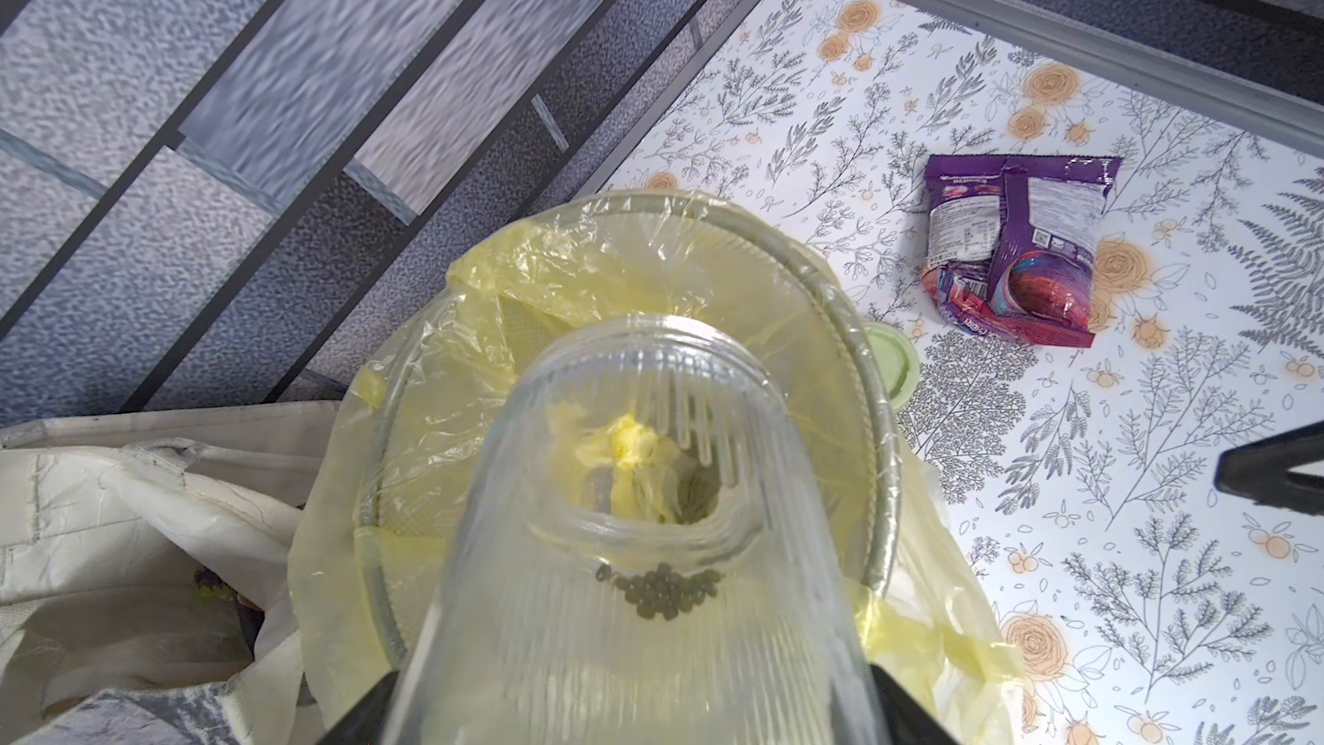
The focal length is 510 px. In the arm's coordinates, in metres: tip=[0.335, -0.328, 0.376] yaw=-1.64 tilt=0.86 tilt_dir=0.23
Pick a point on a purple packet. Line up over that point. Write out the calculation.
Purple packet: at (1015, 251)
Spot straight below the gripper: (768, 613)
Gap right in the image ~ 0.207 m
Gap up in the image ~ 0.240 m
Image right, in the arm's axes = (cos(yaw), sin(yaw)) = (cos(-1.64), sin(-1.64)) = (-0.069, -0.998)
Image up, in the arm's axes = (-sin(yaw), cos(yaw)) = (0.998, -0.069)
Move = gap right * image right + gap up * image up = 0.207 * (-0.069, -0.998) + 0.240 * (0.998, -0.069) = (0.225, -0.223) m
Goal = tip + move = (0.335, -0.328) + (0.225, -0.223) = (0.560, -0.551) m
Length of the move = sqrt(0.225**2 + (-0.223)**2) = 0.317 m
Lined up to begin with (within 0.02 m)? 0.317 >= 0.02, so no
